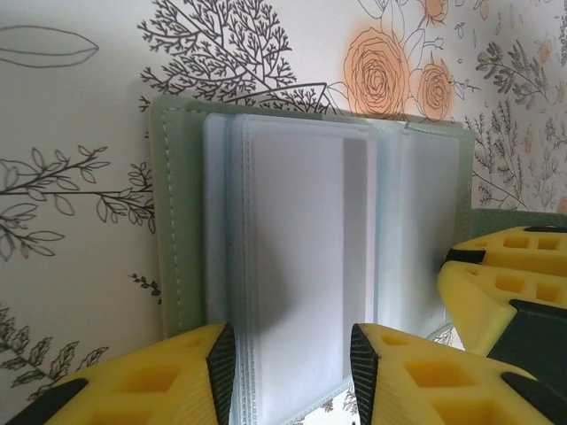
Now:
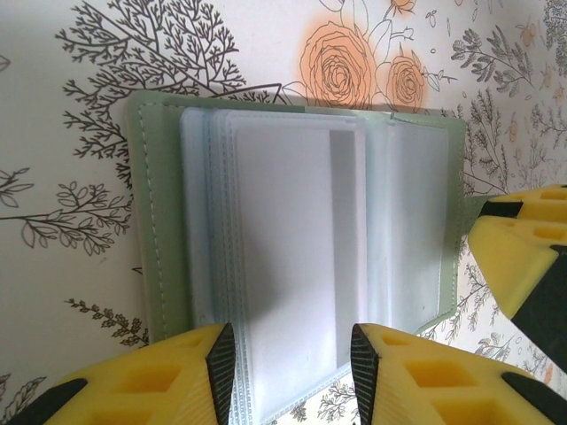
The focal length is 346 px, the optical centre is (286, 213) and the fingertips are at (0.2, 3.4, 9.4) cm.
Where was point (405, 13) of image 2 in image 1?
[437, 24]
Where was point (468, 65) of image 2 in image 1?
[490, 77]
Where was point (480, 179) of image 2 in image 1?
[497, 186]
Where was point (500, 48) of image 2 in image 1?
[520, 62]
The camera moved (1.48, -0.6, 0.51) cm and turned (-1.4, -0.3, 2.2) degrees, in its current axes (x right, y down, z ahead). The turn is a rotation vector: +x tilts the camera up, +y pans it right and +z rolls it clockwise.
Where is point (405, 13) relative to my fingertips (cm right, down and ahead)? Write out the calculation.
Same point in image 1: (437, 24)
Lens distortion: small
Without the rotation = (437, 24) rotated by (1.4, 0.3, -2.2) degrees = (434, 7)
Parallax in x = 434 - 405 = 29 px
Pixels from centre = 434 - 286 = 148 px
Depth = (focal length × move right - pixels from centre × move ahead) / parallax = (346 × 1.48 - 148 × 0.51) / 29 = (512.08 - 75.48) / 29 = 436.6 / 29 = 15.1 cm
Right of the camera = (x - centre x) × depth / focal length = (405 - 286) × 15.1 / 346 = 5.2 cm
Down from the camera = (y - centre y) × depth / focal length = (13 - 213) × 15.1 / 346 = -8.7 cm
From the fingertips = (right, down, depth) - fingertips = (5.2, -8.7, 15.1) - (0.2, 3.4, 9.4) = (5.0, -12.1, 5.7) cm
Between the fingers? no
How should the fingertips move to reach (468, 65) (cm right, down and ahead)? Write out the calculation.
Same point in image 1: (490, 77)
Lens distortion: small
Without the rotation = (490, 77) rotated by (1.4, 0.3, -2.2) degrees = (489, 59)
Parallax in x = 489 - 468 = 21 px
Pixels from centre = 489 - 286 = 203 px
Depth = (focal length × move right - pixels from centre × move ahead) / parallax = (346 × 1.48 - 203 × 0.51) / 21 = (512.08 - 103.53) / 21 = 408.55 / 21 = 19.5 cm
Right of the camera = (x - centre x) × depth / focal length = (468 - 286) × 19.5 / 346 = 10.3 cm
Down from the camera = (y - centre y) × depth / focal length = (65 - 213) × 19.5 / 346 = -8.3 cm
From the fingertips = (right, down, depth) - fingertips = (10.3, -8.3, 19.5) - (0.2, 3.4, 9.4) = (10.1, -11.7, 10.1) cm
Between the fingers? no
